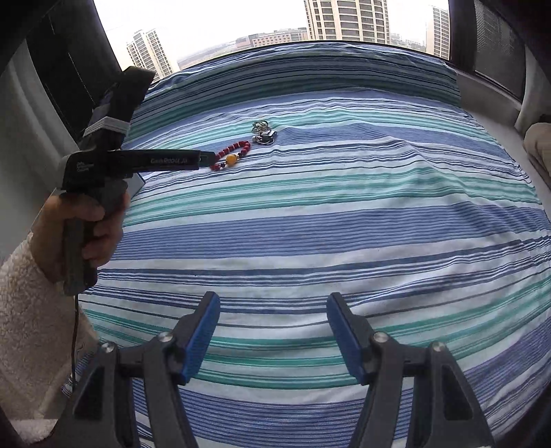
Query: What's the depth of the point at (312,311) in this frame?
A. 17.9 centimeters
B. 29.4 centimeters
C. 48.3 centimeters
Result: A
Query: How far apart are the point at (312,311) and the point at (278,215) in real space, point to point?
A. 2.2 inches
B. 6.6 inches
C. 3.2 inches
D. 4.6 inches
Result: D
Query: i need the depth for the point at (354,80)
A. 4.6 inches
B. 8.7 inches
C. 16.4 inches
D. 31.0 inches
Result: C
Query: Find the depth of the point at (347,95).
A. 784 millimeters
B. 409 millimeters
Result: B
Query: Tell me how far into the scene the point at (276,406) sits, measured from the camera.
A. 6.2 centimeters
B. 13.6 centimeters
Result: B
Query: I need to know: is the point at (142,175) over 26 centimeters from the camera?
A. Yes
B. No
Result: A
